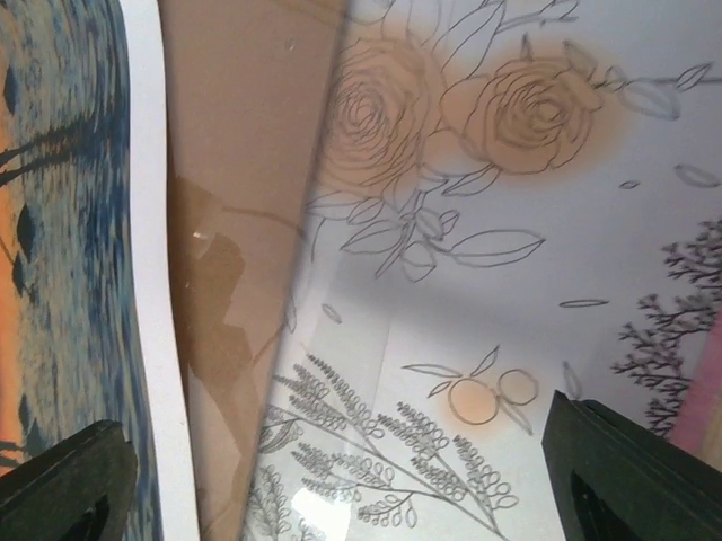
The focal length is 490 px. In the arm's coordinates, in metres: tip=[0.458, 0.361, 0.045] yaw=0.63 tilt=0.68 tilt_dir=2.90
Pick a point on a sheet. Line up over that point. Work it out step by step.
Sheet: pixel (555, 132)
Where the gripper would land: (397, 413)
Error right in the image ≈ 0.039 m
Error up in the image ≈ 0.066 m
Image right, in the arm's axes = (cos(yaw), sin(yaw)) = (cos(0.63), sin(0.63)) = (0.808, 0.589)
Image up, in the arm's axes = (-sin(yaw), cos(yaw)) = (-0.589, 0.808)
Move = error right * image right + error up * image up = 0.039 * (0.808, 0.589) + 0.066 * (-0.589, 0.808) = (-0.007, 0.076) m
New position = tip + move = (0.458, 0.361) + (-0.007, 0.076) = (0.451, 0.437) m
Length of the move = sqrt((-0.007)^2 + 0.076^2) = 0.076 m
Lined up before moving (within 0.02 m)? 0.076 >= 0.02, so no
